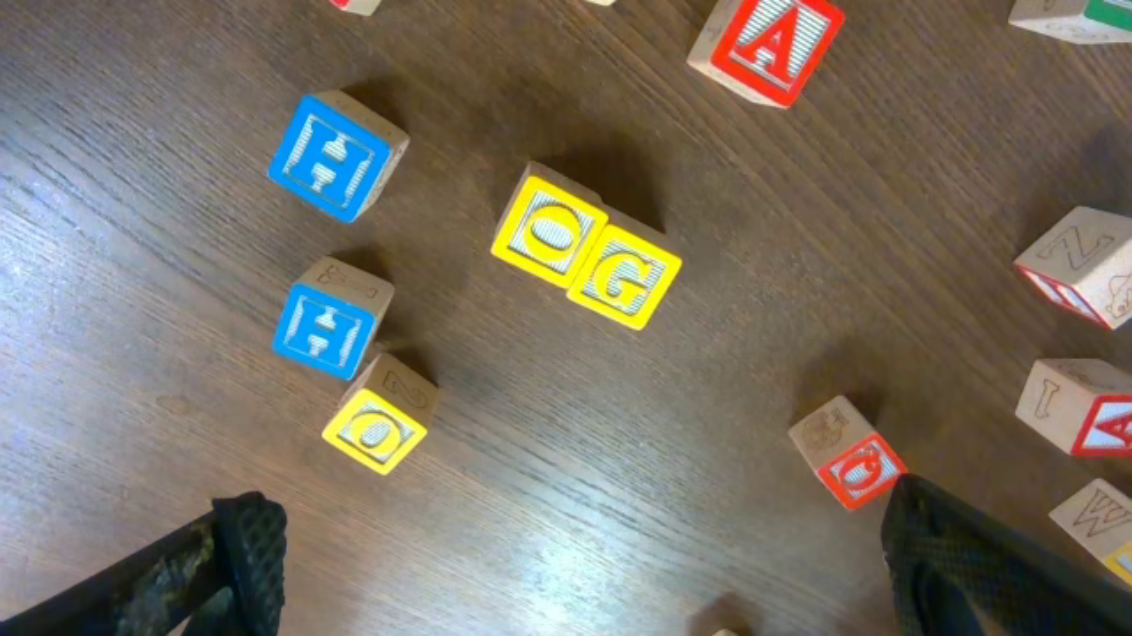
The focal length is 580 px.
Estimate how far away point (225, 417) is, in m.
0.252
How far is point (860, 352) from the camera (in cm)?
25.0
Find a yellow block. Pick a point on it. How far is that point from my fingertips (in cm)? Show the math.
Where the fingertips would meet: pixel (560, 522), depth: about 9.5 cm
Yellow block: pixel (630, 267), depth: about 19.9 cm
Ahead = object depth - fingertip depth = 19.9 - 9.5 = 10.4 cm
Right of the fingertips: about 2.3 cm
Down from the fingertips: about -5.2 cm
Total distance = sqrt(ahead^2 + right^2 + down^2) = sqrt(10.4^2 + 2.3^2 + (-5.2)^2) = 11.9 cm
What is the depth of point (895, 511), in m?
0.083
